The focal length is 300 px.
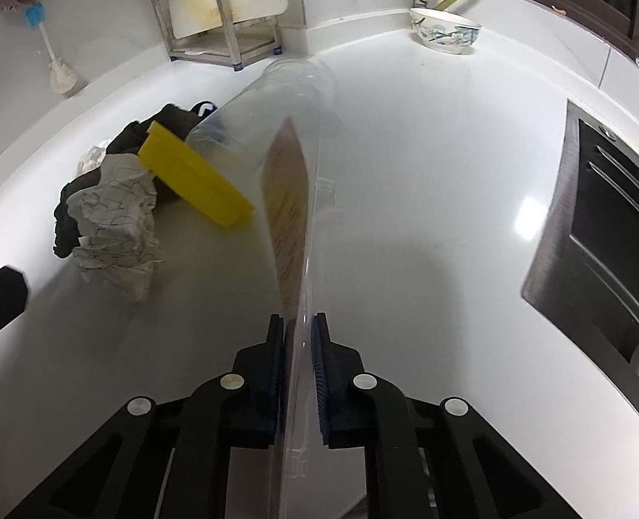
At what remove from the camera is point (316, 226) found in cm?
16.7

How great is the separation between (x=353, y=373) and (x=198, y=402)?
0.05 m

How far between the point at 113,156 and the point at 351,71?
276mm

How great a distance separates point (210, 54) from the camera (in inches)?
12.94

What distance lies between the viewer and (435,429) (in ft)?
0.22

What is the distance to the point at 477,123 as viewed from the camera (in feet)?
0.75

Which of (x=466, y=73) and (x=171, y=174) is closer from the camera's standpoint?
(x=171, y=174)

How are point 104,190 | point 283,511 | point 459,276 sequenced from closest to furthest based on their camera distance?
point 283,511, point 104,190, point 459,276

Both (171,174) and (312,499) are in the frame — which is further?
(171,174)

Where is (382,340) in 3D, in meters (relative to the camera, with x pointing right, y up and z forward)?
(0.029, -0.037, 0.130)

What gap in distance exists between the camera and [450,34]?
0.30 meters

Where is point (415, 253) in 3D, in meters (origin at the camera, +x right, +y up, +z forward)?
(0.052, 0.003, 0.155)

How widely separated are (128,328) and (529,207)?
269mm

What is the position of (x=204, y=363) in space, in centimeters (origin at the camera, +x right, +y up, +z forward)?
(-5.4, -5.0, 12.6)

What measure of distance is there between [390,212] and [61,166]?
367 millimetres

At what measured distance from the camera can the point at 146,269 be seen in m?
0.12

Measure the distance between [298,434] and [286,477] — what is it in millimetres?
20

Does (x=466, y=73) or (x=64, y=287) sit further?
(x=466, y=73)

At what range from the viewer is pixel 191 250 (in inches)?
6.38

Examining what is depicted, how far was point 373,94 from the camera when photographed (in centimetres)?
25.4

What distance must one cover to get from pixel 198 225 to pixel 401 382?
0.14 m

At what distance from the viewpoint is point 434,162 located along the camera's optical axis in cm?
19.6

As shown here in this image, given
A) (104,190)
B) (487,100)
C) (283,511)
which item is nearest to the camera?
(283,511)
